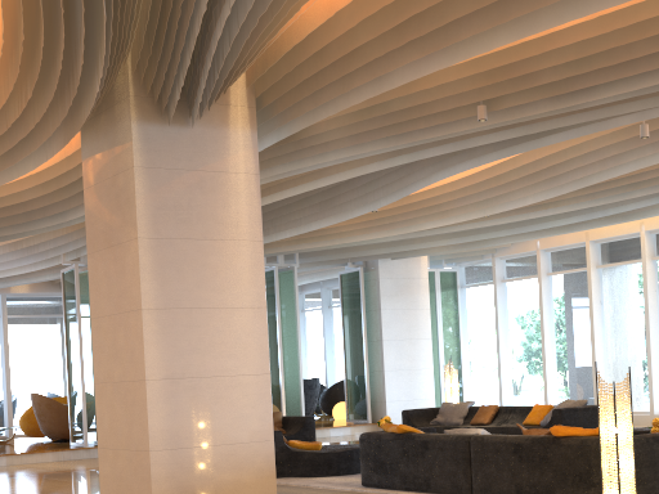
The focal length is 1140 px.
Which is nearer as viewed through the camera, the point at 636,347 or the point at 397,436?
the point at 397,436

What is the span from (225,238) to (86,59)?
1976 mm

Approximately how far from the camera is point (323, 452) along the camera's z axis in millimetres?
13275

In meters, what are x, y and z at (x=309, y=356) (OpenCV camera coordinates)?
(-0.53, 2.96, 30.57)

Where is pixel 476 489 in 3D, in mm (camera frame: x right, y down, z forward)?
(1336, 2195, 10149)

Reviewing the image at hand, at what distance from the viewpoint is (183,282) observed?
10.3 metres

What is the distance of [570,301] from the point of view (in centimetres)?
2224

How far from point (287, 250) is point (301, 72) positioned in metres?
10.8

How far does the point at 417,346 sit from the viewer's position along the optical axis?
23.5 m

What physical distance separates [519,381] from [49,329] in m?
11.3

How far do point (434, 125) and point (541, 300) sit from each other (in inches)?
467

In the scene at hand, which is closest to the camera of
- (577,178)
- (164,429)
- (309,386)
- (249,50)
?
(249,50)

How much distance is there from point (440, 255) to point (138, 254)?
1503cm

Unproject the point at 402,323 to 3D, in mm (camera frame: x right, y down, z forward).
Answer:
(1491, 1569, 23322)

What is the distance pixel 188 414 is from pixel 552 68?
443 cm

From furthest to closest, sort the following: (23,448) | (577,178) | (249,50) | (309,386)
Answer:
(309,386) > (23,448) > (577,178) > (249,50)

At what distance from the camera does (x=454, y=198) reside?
1721cm

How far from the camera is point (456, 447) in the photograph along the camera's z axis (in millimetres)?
10420

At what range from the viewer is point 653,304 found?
20.3m

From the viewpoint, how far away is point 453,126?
1127 cm

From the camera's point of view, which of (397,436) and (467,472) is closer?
(467,472)

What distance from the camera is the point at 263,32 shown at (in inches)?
362

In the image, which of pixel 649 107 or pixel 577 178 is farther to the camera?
pixel 577 178
